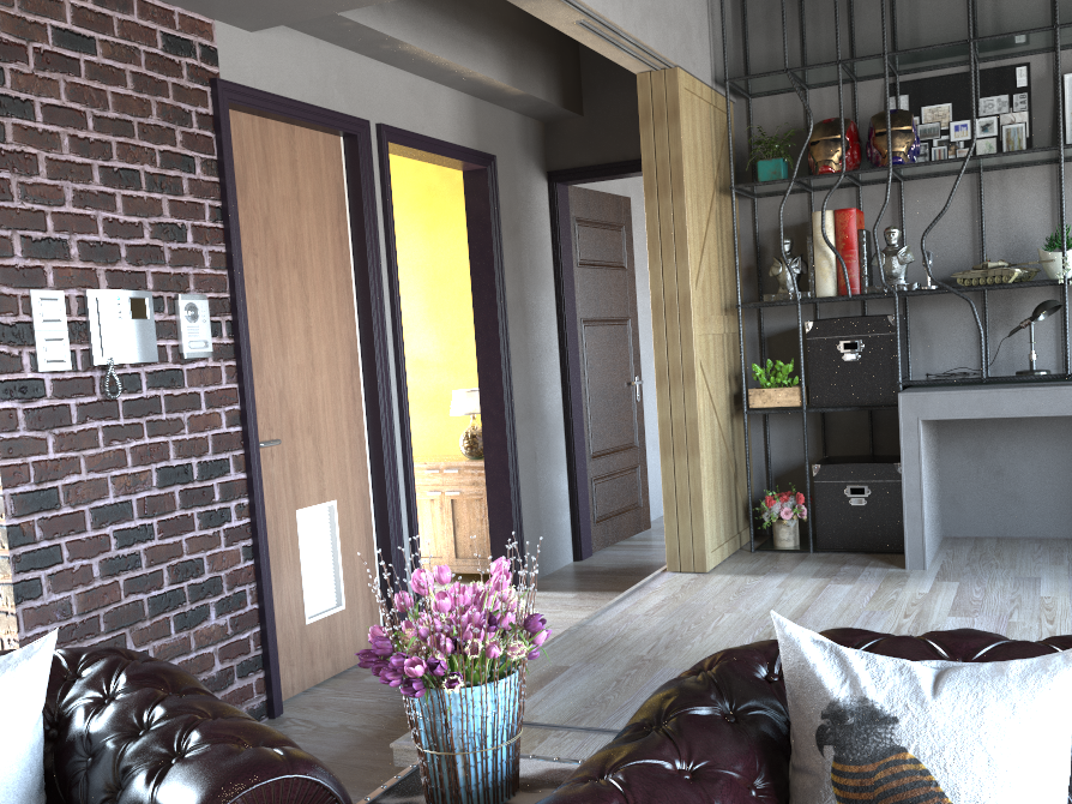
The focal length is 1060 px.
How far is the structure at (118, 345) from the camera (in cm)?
367.8
